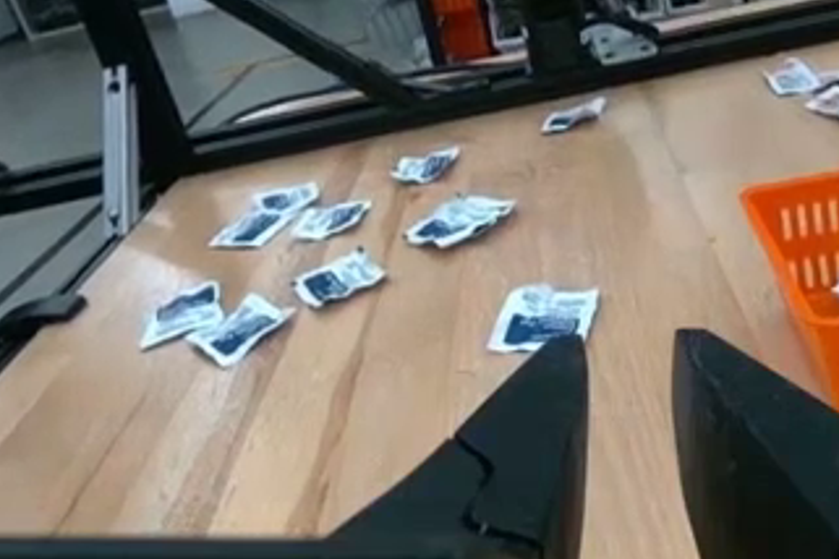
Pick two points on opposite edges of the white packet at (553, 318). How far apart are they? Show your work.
Actual span: about 4.8 cm
Edge pixels: (497, 318), (592, 318)
Span in pixels = 592 - 497 = 95 px
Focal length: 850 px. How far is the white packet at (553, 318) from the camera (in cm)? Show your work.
Distance = focal length * actual span / span in pixels = 850 * 4.8 / 95 = 42.9 cm
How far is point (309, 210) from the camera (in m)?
0.624
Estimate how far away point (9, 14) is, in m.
4.848
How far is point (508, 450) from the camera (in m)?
0.071
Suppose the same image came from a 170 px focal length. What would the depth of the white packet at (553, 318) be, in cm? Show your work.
Distance = focal length * actual span / span in pixels = 170 * 4.8 / 95 = 8.6 cm
